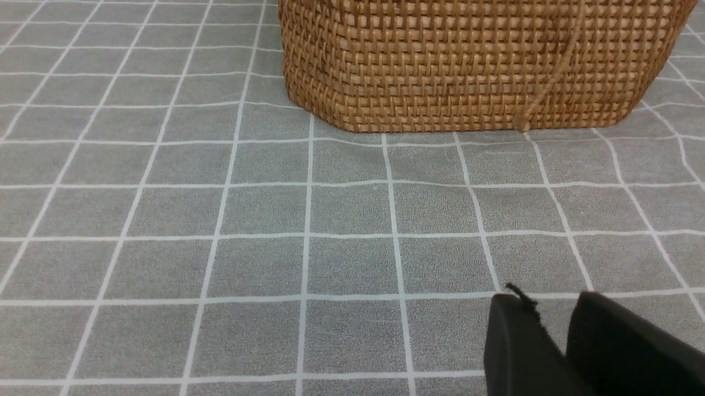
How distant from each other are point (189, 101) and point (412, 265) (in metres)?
0.202

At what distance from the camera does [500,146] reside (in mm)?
325

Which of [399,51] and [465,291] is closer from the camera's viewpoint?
[465,291]

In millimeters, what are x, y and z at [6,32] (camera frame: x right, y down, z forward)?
(-290, -143, 413)

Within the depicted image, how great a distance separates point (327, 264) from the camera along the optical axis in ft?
0.823

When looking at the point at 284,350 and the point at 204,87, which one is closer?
the point at 284,350

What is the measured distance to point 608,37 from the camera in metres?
0.296

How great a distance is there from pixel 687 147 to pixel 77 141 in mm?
394

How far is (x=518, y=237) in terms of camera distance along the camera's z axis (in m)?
0.269

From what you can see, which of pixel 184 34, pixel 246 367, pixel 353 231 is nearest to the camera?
pixel 246 367

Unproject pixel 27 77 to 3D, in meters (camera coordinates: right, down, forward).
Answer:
(-0.240, -0.093, 0.365)

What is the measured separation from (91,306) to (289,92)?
19.0 cm

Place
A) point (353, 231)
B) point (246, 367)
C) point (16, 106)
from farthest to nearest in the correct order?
point (16, 106) → point (353, 231) → point (246, 367)

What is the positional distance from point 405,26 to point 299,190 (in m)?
0.111

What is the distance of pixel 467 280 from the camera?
24.8 centimetres

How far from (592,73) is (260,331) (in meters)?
0.252

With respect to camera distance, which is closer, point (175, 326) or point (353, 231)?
point (175, 326)

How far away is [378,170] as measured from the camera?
30.3 centimetres

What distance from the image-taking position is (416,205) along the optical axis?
28.4 centimetres

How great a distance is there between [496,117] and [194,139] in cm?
19.6

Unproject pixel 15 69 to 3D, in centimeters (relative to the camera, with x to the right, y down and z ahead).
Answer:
(-25.4, -10.1, 37.2)

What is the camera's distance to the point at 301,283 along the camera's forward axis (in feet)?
0.796

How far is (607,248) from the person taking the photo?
26.7 cm
